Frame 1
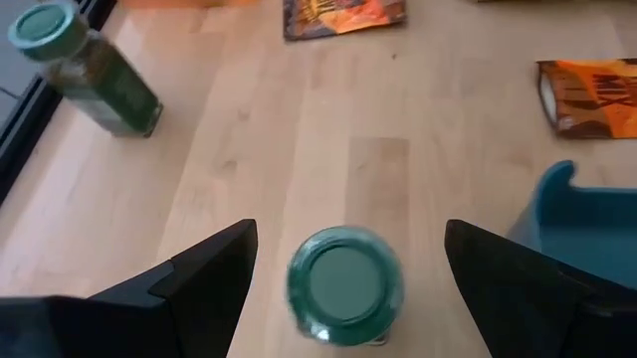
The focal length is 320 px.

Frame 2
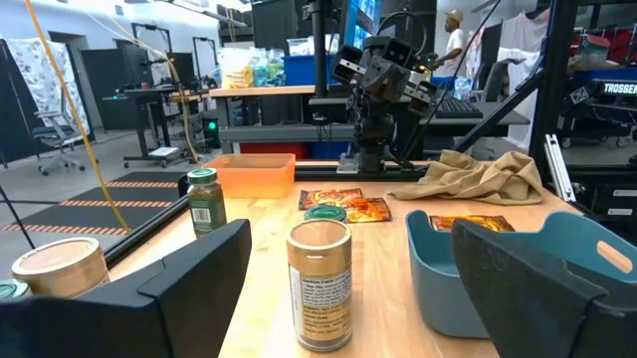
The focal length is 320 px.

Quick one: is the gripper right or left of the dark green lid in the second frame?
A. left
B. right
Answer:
B. right
